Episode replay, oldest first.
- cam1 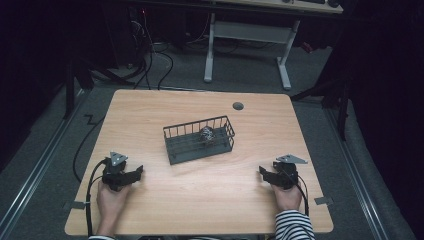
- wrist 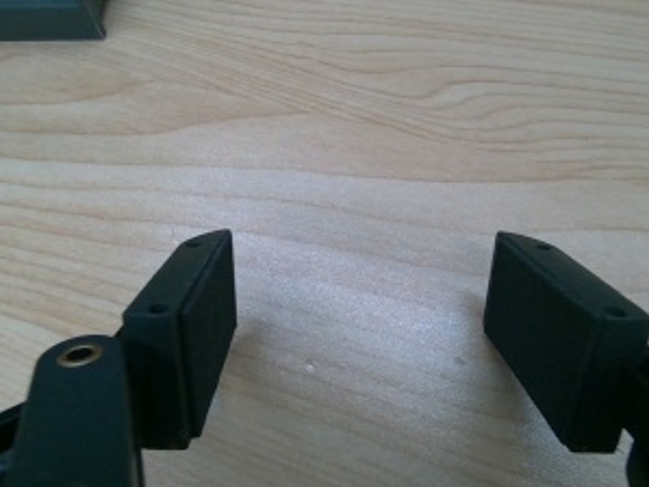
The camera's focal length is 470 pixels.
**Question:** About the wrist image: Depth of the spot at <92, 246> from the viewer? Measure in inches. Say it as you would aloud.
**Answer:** Five inches.

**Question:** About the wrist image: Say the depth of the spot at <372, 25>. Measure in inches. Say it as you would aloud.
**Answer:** Six inches.

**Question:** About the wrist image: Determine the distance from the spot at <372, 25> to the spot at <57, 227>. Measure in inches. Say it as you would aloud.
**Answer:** Five inches.

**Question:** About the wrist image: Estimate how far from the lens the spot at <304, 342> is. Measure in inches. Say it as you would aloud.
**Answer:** Four inches.

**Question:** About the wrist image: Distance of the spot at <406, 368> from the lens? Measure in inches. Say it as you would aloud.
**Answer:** Four inches.

